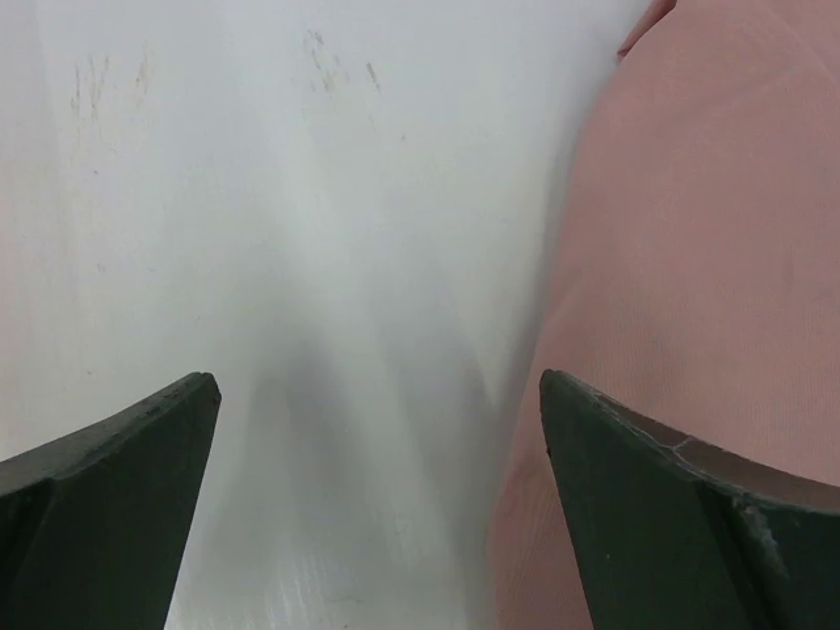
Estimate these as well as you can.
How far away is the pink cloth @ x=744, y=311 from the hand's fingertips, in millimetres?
That's about 112 mm.

